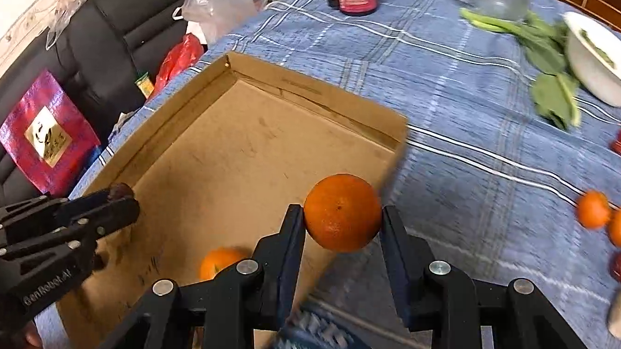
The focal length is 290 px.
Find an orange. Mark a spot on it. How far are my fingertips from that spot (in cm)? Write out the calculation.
Where the fingertips would meet: at (341, 216), depth ≈ 12.9 cm
Orange: at (342, 212), depth ≈ 10.6 cm
Forward = object depth − fingertip depth = 10.6 − 12.9 = -2.3 cm
Right of the fingertips ≈ 0.0 cm
Down from the fingertips ≈ -0.8 cm
Straight-line distance = √(forward² + right² + down²) = √((-2.3)² + 0.0² + (-0.8)²) = 2.4 cm
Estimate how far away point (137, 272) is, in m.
0.169
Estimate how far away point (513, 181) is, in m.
0.194
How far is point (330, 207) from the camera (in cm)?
10.6
